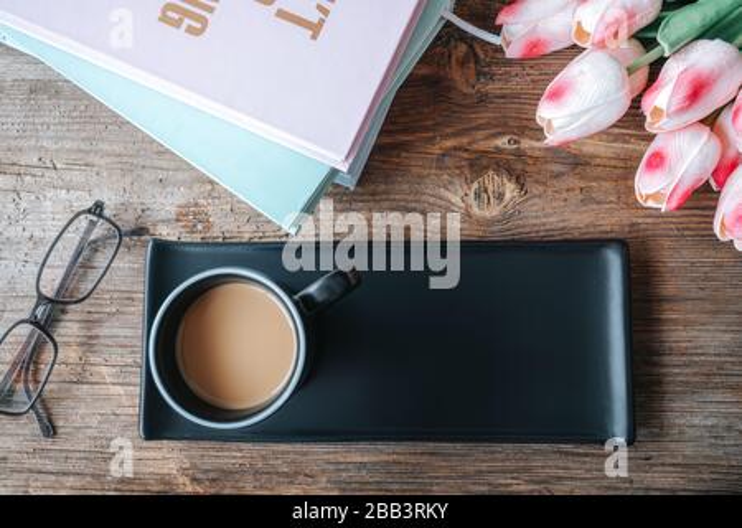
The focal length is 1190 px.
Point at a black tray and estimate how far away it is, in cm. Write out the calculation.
Position in the image: (442, 350)
Edge pixels: (145, 355), (630, 345)
Span in the image = sqrt((630 - 145)**2 + (355 - 345)**2) = 485 px
Physical span ~ 26.8 cm
Distance from the camera = focal length * physical span / span in the image = 1190 * 26.8 / 485 = 65.8 cm
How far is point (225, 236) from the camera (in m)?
0.681
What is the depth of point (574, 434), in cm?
65.2
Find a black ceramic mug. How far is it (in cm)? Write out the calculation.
Position in the image: (200, 287)
Edge pixels: (155, 383), (356, 273)
Span in the image = sqrt((356 - 155)**2 + (383 - 273)**2) = 229 px
Physical span ~ 11.5 cm
Distance from the camera = focal length * physical span / span in the image = 1190 * 11.5 / 229 = 59.8 cm
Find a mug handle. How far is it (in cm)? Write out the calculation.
Position in the image: (327, 291)
Edge pixels: (299, 306), (360, 274)
Span in the image = sqrt((360 - 299)**2 + (306 - 274)**2) = 69 px
Physical span ~ 3.3 cm
Distance from the camera = focal length * physical span / span in the image = 1190 * 3.3 / 69 = 56.9 cm
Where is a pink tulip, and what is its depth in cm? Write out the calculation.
Position in the image: (591, 93)
Edge pixels: (544, 132), (643, 48)
Span in the image = sqrt((643 - 544)**2 + (132 - 48)**2) = 130 px
Physical span ~ 6.6 cm
Distance from the camera = focal length * physical span / span in the image = 1190 * 6.6 / 130 = 60.4 cm
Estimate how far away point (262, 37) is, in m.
0.622
